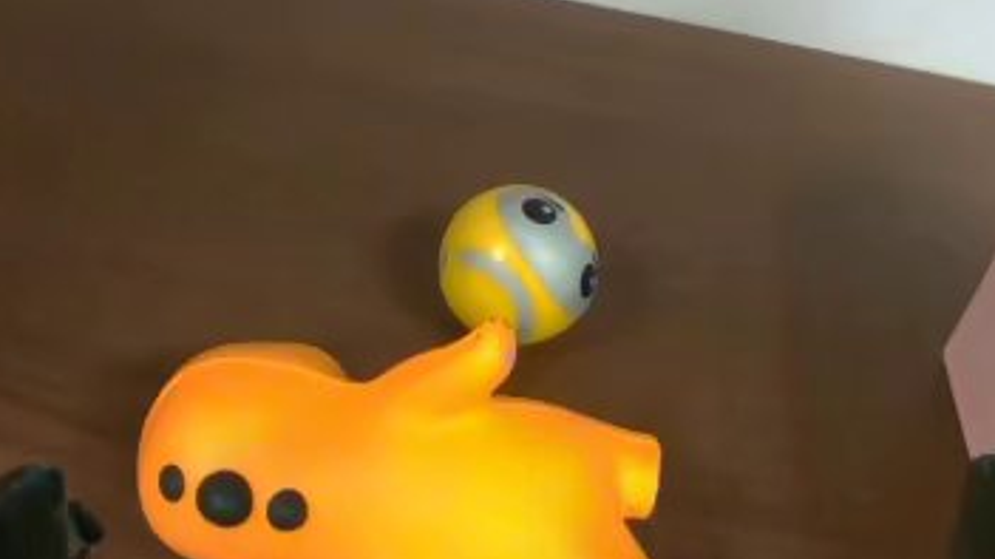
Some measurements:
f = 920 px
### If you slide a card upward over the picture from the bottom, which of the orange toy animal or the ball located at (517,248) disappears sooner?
the orange toy animal

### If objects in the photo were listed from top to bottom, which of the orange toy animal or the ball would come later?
the orange toy animal

